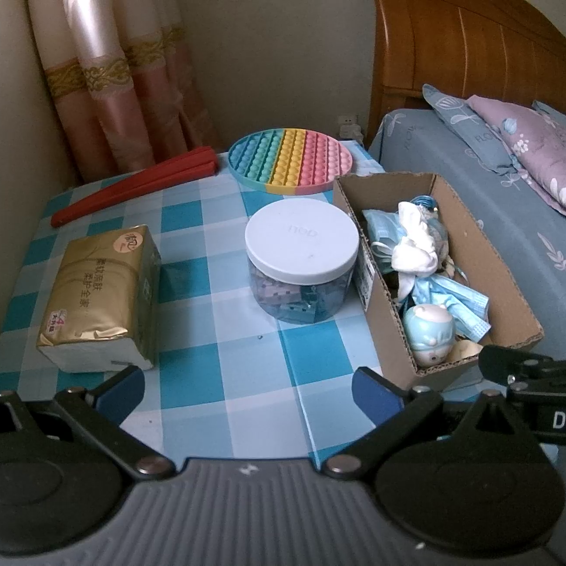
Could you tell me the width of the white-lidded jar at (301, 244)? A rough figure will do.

About 9 cm

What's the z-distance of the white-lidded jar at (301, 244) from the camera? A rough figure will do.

About 26 cm

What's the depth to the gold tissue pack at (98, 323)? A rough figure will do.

About 24 cm

